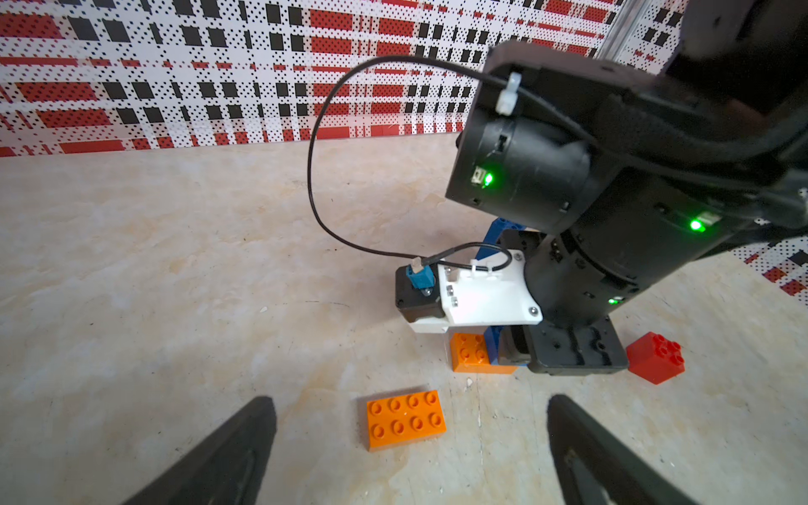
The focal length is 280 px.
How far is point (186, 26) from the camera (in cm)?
38.1
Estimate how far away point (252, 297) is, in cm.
29.9
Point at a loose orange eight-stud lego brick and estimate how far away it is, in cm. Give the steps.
Pixel: (405, 419)
Edge pixels: (367, 426), (442, 413)
Size in the image = sqrt((442 - 367)^2 + (426 - 413)^2) = 76 px
True size ≈ 6.3 cm
Distance = focal length * true size / size in the image = 280 * 6.3 / 76 = 23.2 cm
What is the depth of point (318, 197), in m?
0.42
